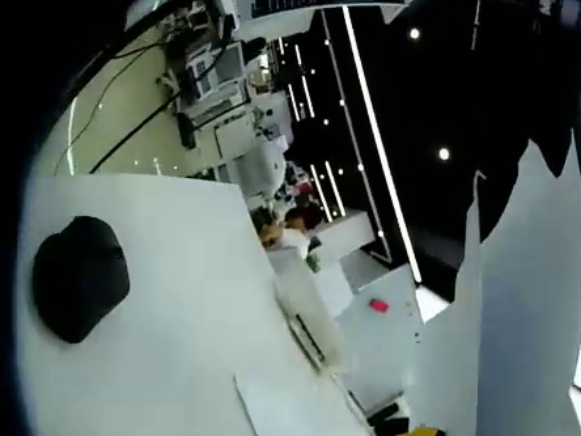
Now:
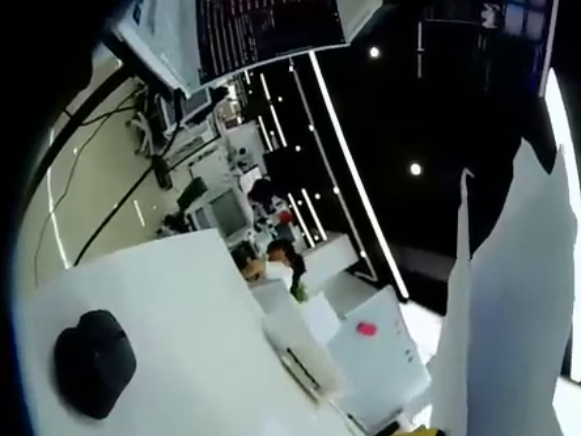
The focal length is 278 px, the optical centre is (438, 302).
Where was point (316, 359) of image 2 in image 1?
[323, 329]
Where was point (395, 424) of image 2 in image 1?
[395, 406]
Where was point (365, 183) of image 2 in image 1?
[391, 163]
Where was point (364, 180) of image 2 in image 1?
[390, 159]
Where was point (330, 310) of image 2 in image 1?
[344, 282]
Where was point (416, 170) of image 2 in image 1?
[445, 155]
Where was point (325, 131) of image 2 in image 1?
[355, 107]
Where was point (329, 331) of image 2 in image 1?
[340, 303]
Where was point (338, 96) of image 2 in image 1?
[371, 74]
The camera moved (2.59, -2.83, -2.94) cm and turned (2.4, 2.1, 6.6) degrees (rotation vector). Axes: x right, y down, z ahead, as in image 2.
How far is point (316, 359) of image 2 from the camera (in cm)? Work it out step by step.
Same point in image 1: (323, 329)
Lens distortion: too large to triangulate
Estimated depth ≈ 95.3 cm
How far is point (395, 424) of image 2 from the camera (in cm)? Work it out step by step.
Same point in image 1: (395, 406)
Lens distortion: too large to triangulate
Estimated depth ≈ 171.2 cm
